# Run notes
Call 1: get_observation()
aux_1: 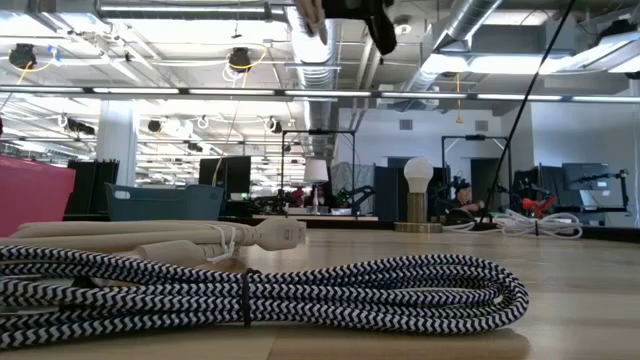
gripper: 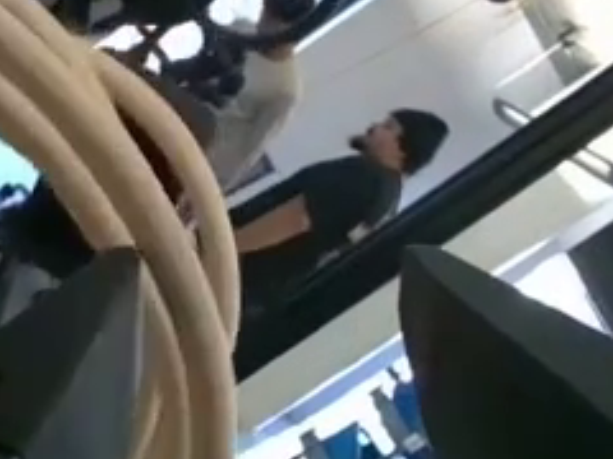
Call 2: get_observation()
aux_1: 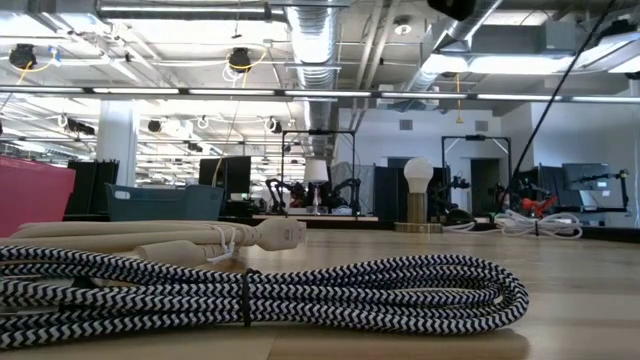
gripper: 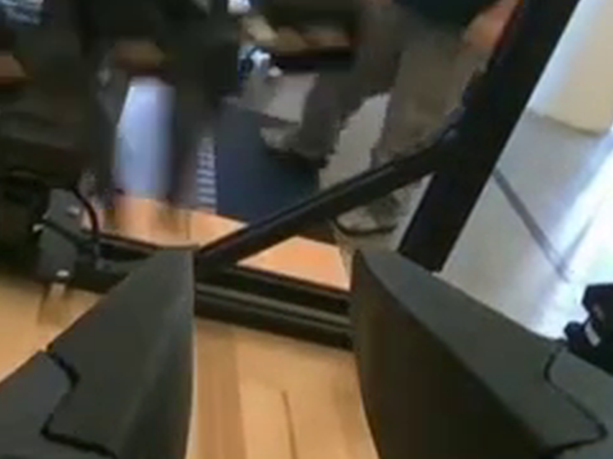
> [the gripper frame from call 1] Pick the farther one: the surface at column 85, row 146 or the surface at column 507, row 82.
surface at column 507, row 82
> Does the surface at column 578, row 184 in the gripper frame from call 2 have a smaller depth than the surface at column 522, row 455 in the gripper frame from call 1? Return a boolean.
false
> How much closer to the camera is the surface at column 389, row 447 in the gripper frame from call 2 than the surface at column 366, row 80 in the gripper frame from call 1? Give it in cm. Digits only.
464.6
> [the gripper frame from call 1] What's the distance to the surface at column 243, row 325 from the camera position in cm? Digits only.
71.6
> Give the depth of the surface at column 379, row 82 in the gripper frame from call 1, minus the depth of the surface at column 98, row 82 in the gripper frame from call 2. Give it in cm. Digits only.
443.3
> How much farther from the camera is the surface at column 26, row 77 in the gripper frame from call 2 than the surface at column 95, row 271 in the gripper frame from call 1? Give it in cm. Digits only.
23.7
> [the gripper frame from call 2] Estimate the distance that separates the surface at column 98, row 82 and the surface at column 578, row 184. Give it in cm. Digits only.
397.2
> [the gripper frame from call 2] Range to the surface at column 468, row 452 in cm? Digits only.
7.6
